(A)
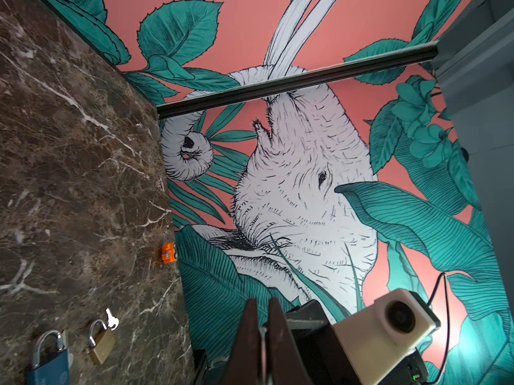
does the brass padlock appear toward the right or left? left
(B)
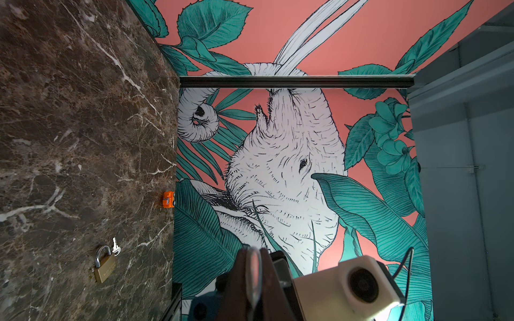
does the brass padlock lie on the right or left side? left
